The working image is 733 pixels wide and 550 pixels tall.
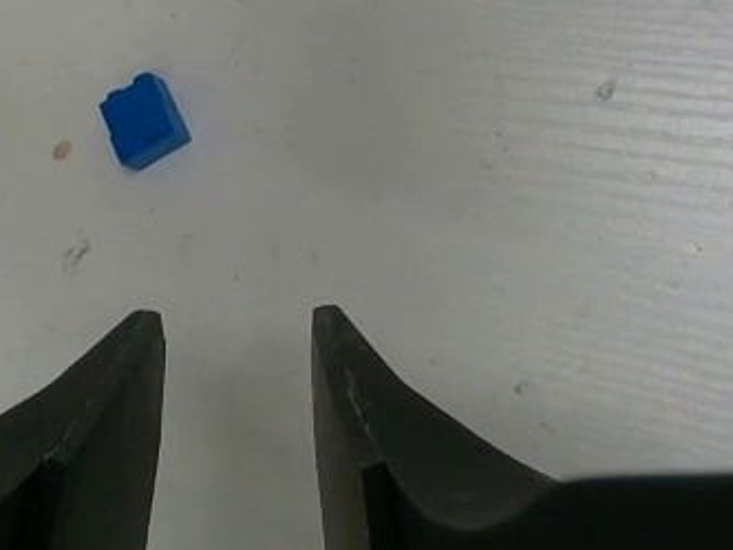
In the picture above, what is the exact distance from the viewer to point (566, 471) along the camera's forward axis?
184mm

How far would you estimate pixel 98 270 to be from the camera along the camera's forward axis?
210 millimetres

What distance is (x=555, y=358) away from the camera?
18.5 centimetres

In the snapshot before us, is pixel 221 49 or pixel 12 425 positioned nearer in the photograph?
pixel 12 425

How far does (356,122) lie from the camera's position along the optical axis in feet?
0.65

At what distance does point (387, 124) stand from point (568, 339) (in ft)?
0.20

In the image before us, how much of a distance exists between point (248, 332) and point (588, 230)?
0.254 feet

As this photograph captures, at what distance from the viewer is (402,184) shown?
0.19 m

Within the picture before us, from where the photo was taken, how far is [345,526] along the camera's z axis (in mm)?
88

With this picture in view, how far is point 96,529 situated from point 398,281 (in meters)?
0.11

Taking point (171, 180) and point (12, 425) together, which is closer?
point (12, 425)

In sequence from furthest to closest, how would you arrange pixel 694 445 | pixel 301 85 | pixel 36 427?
pixel 301 85 > pixel 694 445 > pixel 36 427

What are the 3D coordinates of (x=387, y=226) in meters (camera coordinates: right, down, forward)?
(0.004, -0.011, 0.194)

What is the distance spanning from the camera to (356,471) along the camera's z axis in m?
0.08

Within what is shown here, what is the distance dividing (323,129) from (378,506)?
0.454 ft

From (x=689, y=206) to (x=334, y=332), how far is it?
0.09 m

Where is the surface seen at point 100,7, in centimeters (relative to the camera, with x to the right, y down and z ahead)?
(-6.8, -6.8, 21.3)

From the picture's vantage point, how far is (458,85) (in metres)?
0.19

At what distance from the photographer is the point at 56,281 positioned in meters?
0.21

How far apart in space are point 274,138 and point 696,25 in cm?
9.2

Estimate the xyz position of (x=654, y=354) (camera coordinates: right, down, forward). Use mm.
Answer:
(56, 15, 181)

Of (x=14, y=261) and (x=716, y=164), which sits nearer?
(x=716, y=164)

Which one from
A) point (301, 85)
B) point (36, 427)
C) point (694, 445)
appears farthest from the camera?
point (301, 85)
